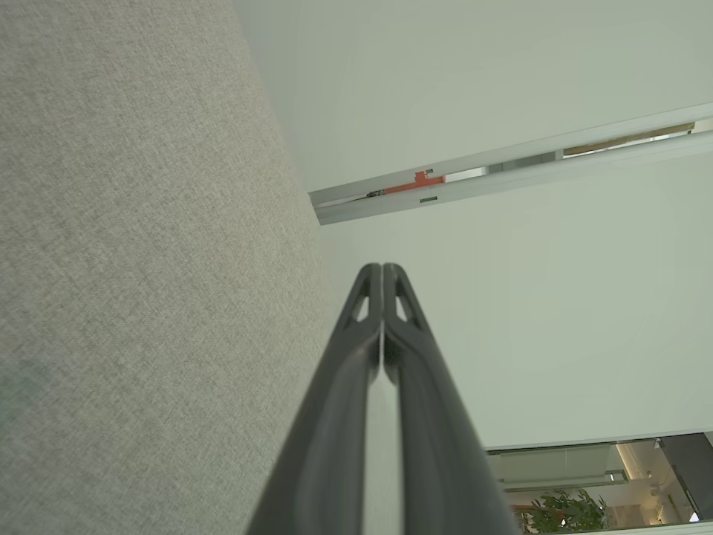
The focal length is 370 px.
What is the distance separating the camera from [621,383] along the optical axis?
37.41 inches

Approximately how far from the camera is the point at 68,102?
15.5 cm

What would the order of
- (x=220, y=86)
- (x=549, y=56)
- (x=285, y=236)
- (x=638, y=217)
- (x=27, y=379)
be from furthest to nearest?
(x=638, y=217) > (x=549, y=56) > (x=285, y=236) > (x=220, y=86) > (x=27, y=379)

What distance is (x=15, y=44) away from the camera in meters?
0.136

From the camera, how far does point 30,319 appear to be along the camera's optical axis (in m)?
0.132

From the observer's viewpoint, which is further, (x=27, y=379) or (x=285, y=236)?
(x=285, y=236)

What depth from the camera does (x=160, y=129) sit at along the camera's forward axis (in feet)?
0.667

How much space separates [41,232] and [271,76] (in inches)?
23.39

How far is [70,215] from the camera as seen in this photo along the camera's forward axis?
15.0 cm

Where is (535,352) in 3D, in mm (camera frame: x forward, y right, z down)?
(923, 463, 220)

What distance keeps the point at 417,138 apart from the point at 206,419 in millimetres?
596

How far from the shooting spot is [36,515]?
12.6 centimetres

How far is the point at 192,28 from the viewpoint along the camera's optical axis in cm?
25.0

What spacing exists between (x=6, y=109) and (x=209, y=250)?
11.5cm

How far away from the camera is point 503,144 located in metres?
0.648

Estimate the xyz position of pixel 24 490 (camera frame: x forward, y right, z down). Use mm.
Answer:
(124, -115, 77)

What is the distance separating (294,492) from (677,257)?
96.4 centimetres

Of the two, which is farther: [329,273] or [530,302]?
[530,302]

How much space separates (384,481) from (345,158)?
549 mm

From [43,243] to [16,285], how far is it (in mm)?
19

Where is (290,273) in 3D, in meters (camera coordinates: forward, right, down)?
(0.324, -0.058, 0.005)

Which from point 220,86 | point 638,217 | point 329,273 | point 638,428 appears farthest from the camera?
point 638,428

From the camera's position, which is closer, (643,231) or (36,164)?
(36,164)
